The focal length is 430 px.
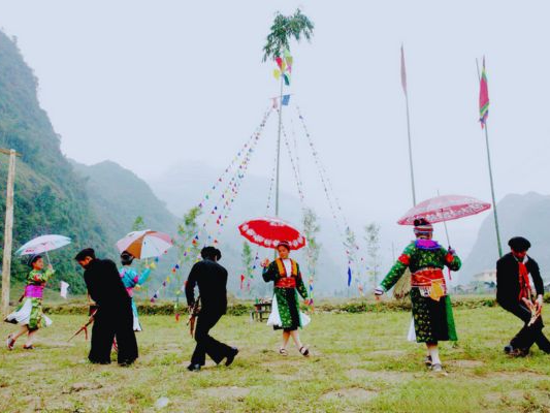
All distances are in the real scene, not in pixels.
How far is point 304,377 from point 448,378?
1770mm

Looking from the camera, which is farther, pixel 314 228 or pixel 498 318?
pixel 314 228

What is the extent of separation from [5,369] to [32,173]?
71330 mm

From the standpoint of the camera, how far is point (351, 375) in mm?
5585

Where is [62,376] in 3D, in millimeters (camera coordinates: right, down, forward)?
(-2907, 2323, 5854)

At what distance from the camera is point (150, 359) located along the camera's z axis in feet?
23.6

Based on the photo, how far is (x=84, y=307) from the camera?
2257cm

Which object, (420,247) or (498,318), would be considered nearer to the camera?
(420,247)

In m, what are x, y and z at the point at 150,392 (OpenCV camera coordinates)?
(-1.40, 2.10, 4.81)

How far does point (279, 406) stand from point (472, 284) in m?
73.1

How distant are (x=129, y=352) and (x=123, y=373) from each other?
85 centimetres

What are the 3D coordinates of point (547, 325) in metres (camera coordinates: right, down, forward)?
(6.52, 2.85, 10.14)

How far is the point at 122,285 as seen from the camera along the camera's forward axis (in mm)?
7061

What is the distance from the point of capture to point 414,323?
6.18m

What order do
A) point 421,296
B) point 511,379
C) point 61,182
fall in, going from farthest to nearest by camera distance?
point 61,182 → point 421,296 → point 511,379

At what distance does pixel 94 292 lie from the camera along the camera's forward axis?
6.92 metres

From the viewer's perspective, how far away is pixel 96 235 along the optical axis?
71.3 m

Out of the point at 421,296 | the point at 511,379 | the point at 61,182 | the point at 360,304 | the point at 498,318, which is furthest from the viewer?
the point at 61,182

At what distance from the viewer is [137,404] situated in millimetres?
4419

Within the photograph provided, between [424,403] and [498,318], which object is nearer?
[424,403]

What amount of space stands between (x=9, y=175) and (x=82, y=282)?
40712 mm

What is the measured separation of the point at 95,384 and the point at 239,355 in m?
2.69

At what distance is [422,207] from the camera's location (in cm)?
674
